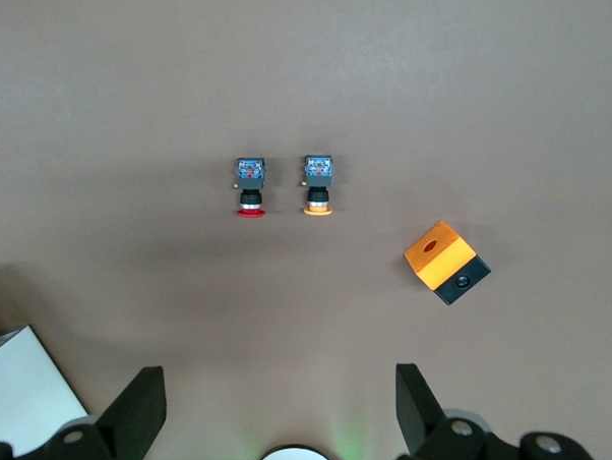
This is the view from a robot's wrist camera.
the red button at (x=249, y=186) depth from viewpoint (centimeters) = 51.2
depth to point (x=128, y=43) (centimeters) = 48.7
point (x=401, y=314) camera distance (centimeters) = 59.9
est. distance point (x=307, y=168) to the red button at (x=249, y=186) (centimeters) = 7.9
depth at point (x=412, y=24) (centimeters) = 47.6
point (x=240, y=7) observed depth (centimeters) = 47.2
